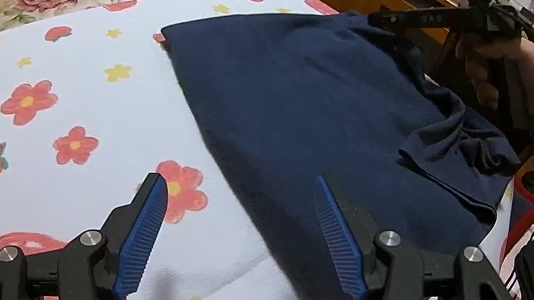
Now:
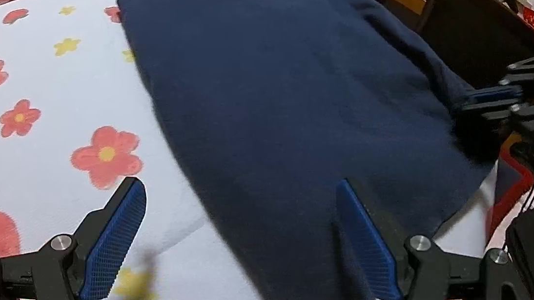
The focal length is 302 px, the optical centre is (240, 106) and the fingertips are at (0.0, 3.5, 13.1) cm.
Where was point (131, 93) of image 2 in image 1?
[187, 126]
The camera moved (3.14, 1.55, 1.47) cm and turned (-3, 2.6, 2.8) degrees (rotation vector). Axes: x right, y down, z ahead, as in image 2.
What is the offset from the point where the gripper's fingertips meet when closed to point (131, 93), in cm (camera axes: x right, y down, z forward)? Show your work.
Match in image 1: (187, 126)
Lens distortion: too large to triangulate
Depth ~ 20.6 cm
Right of the camera ~ -7.8 cm
Down from the camera ~ -0.9 cm
From the fingertips = (right, down, depth) - fingertips = (-7.8, -0.9, 20.6) - (0.0, 3.5, 13.1) = (-7.8, -4.4, 7.5) cm
Is that point where the fingertips would close? no
